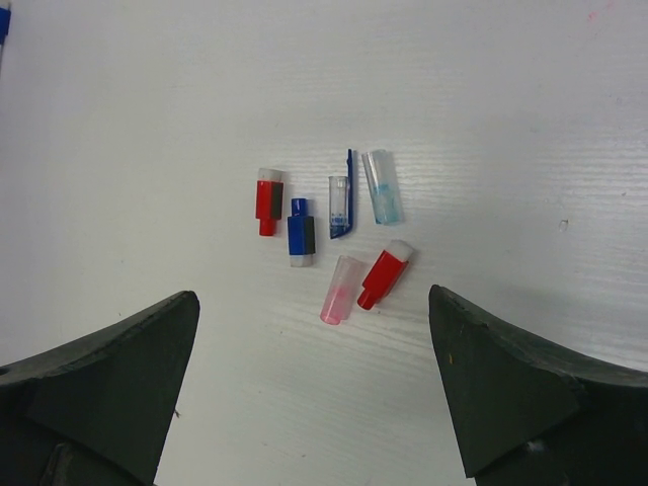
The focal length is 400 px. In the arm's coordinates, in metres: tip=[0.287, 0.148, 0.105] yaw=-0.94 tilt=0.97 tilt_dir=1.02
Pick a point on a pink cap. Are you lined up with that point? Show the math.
Pink cap: at (342, 291)
Going straight down, the gripper lands at: (378, 282)
Gap right in the image: about -0.024 m
Gap up in the image: about -0.005 m
Image right, in the arm's axes = (cos(yaw), sin(yaw)) = (cos(-0.94), sin(-0.94)) = (0.590, -0.808)
Image up, in the arm's axes = (-sin(yaw), cos(yaw)) = (0.808, 0.590)
Move = gap right * image right + gap up * image up = -0.024 * (0.590, -0.808) + (-0.005) * (0.808, 0.590) = (-0.018, 0.016) m
Goal = tip + move = (0.287, 0.148) + (-0.018, 0.016) = (0.269, 0.164) m
Length of the move = sqrt((-0.018)^2 + 0.016^2) = 0.024 m
Lined up (within 0.02 m)? 0.024 >= 0.02, so no
